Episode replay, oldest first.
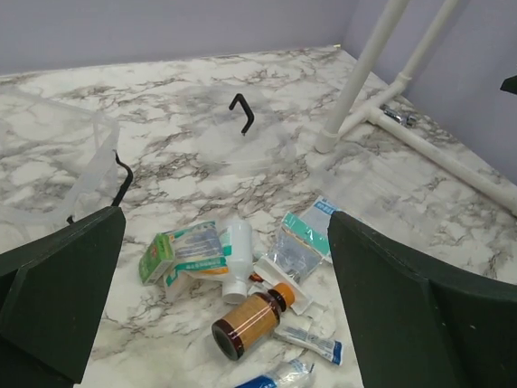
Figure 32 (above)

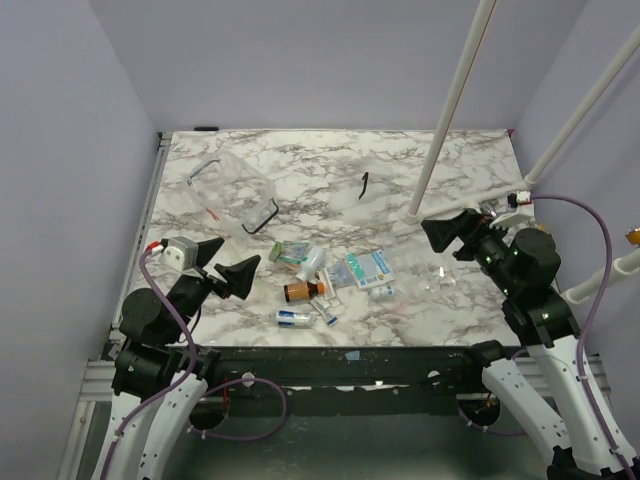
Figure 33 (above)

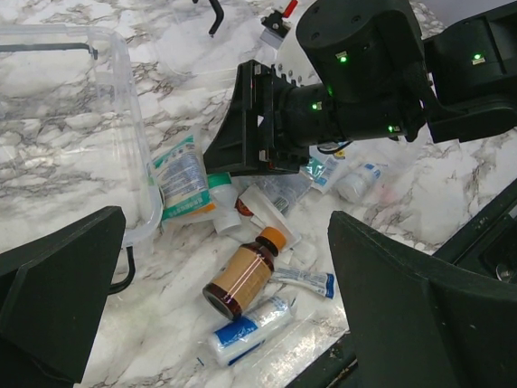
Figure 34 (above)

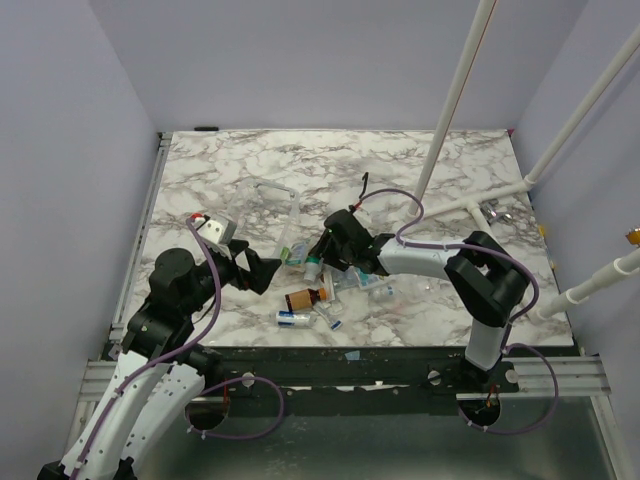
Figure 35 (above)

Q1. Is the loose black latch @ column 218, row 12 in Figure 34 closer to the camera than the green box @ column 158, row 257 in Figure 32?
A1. no

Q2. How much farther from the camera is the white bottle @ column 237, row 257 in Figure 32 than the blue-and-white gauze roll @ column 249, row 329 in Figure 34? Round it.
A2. 9 cm

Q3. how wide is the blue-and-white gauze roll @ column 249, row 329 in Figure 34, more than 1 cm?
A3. yes

